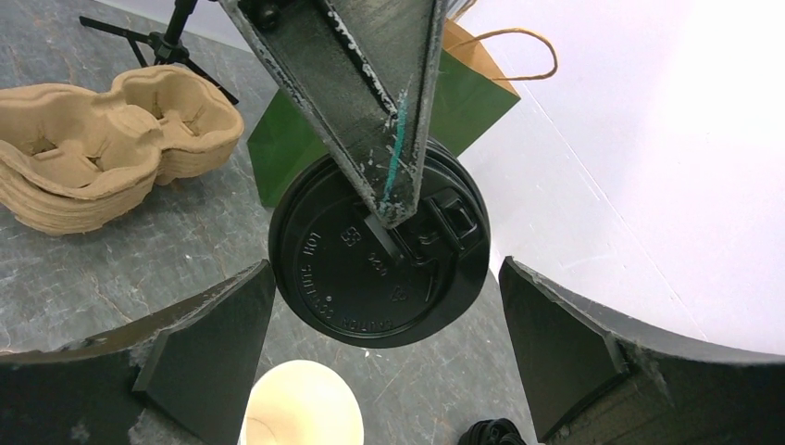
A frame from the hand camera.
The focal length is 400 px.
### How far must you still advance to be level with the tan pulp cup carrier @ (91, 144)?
0.184 metres

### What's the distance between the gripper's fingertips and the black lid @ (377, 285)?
0.007 metres

